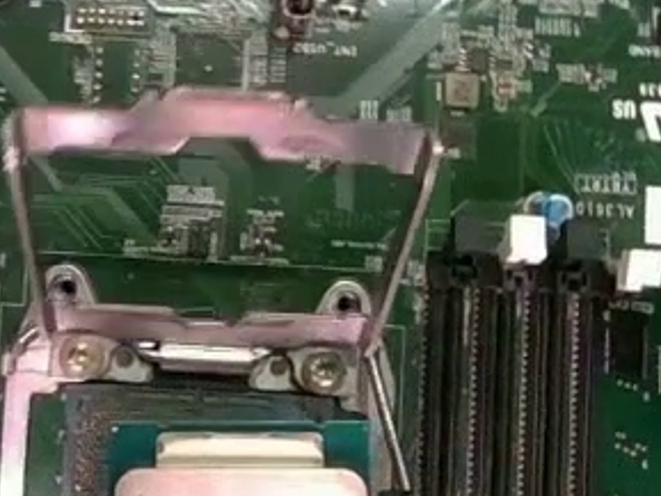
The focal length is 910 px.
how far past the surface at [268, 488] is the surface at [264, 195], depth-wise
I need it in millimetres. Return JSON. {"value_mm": 28}
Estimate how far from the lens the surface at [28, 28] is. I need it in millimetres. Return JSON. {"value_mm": 174}
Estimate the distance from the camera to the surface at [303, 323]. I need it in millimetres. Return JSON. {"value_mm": 182}
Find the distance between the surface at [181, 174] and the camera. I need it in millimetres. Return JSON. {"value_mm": 179}
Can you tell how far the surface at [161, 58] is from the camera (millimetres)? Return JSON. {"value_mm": 178}
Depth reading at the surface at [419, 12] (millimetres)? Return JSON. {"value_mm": 187}
